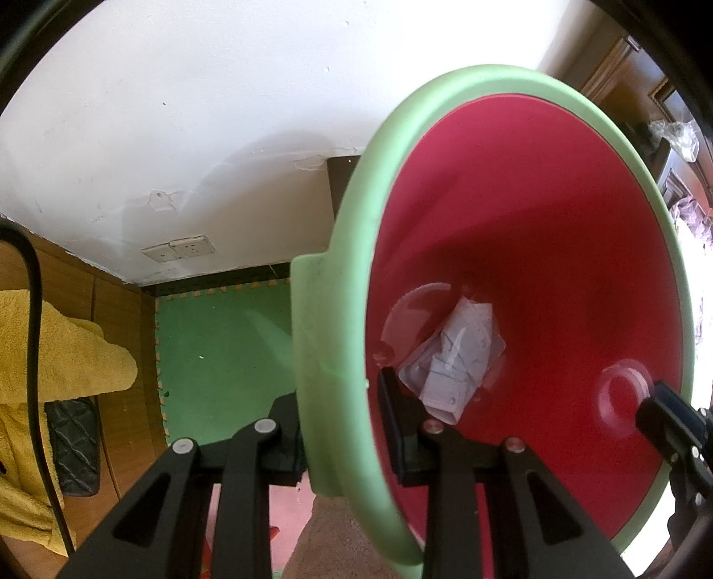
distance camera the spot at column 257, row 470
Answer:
about 0.062 m
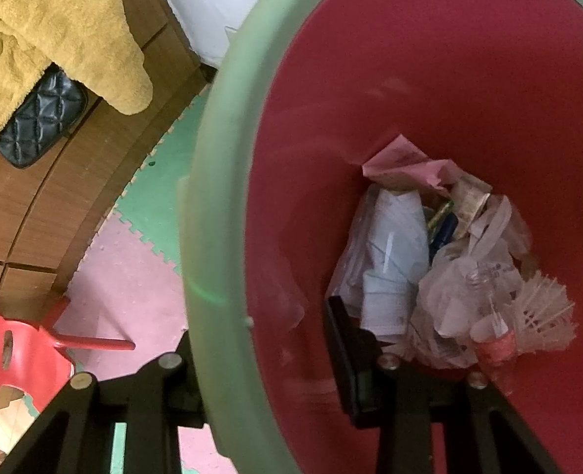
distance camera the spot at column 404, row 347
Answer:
about 0.236 m
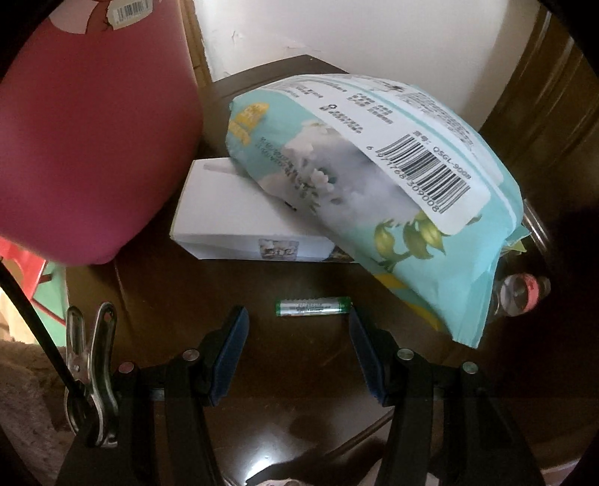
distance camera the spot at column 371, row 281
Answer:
about 0.146 m
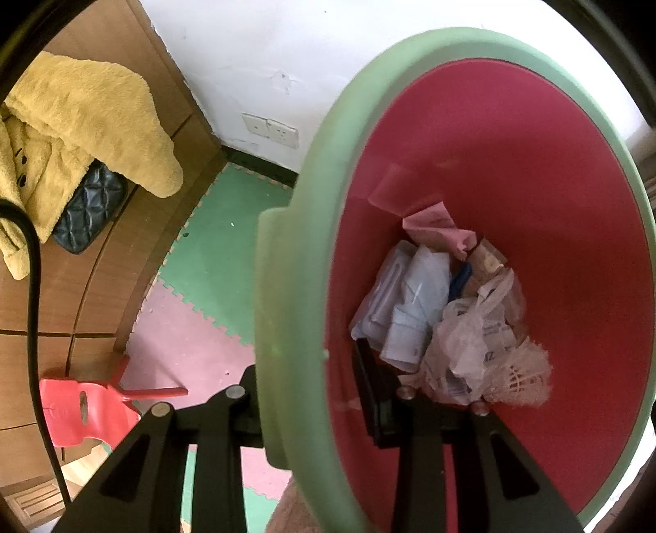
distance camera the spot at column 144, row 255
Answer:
about 0.737 m
